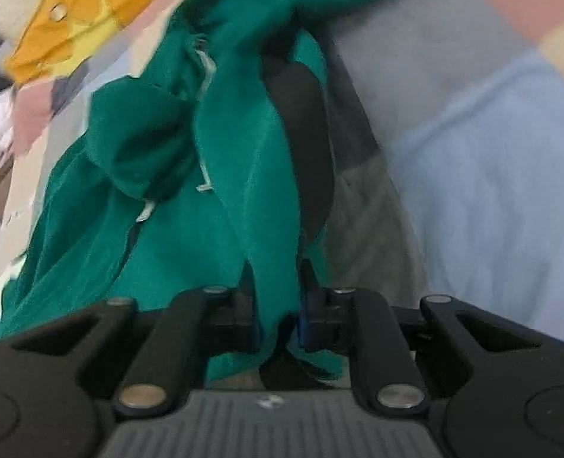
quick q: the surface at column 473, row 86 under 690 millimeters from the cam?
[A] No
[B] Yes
B
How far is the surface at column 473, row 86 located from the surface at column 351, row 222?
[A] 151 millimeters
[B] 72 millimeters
A
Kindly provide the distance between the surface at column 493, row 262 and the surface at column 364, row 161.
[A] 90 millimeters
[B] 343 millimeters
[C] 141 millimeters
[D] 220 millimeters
C
